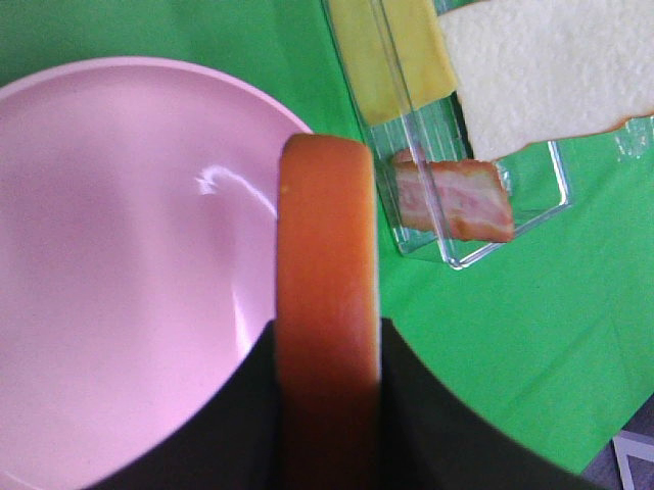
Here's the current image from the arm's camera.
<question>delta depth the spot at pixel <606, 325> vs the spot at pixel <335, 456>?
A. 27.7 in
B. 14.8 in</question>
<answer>B.</answer>
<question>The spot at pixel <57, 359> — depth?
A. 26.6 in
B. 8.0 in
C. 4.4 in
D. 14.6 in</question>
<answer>B.</answer>
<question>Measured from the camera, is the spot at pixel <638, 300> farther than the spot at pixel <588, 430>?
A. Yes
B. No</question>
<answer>A.</answer>
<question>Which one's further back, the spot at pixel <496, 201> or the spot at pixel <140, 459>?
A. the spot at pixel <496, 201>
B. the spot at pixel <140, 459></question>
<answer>A.</answer>
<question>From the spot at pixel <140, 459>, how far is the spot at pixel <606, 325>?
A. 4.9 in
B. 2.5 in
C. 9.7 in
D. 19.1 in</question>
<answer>D.</answer>
